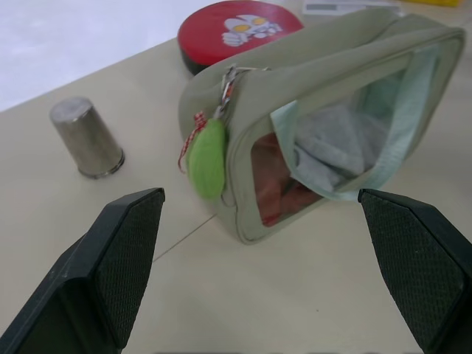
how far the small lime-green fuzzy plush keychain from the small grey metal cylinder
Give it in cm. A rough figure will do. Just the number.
22
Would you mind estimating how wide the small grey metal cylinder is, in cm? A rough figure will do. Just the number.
5
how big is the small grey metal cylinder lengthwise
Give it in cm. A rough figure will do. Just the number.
10
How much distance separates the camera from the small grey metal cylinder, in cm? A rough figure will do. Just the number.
34
